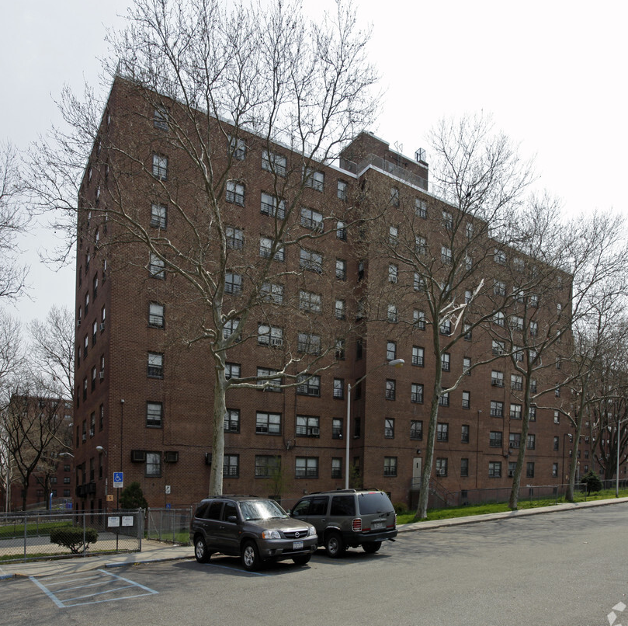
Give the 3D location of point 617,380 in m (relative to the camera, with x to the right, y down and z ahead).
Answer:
(22.74, 5.09, 45.83)

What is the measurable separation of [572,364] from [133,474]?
3410cm

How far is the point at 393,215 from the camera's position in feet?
121

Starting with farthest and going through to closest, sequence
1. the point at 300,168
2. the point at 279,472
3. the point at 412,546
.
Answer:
the point at 279,472 > the point at 300,168 > the point at 412,546

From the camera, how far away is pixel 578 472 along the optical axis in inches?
3028

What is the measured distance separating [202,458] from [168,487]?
2.56 meters

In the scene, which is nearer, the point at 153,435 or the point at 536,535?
the point at 536,535

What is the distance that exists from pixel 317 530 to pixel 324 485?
915 inches

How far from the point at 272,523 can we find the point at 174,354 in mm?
20306

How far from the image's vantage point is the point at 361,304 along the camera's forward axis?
30.3m

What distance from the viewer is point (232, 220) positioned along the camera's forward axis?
37.4m

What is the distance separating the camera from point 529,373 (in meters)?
35.0

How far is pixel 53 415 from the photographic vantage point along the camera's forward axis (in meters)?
58.2

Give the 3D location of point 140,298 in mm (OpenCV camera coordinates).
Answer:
(-9341, -774, 33029)

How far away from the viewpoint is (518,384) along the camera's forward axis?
51923mm

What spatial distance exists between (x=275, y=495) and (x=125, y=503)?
9511 millimetres

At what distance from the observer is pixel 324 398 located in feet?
134

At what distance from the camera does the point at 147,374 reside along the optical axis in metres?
33.1

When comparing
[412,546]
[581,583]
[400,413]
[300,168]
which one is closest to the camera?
[581,583]

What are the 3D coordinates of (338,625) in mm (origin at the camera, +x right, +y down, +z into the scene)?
(361, 4542, 8920)

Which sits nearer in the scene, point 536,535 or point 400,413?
point 536,535

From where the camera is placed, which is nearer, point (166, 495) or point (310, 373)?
point (166, 495)

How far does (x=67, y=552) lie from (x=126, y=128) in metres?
18.8
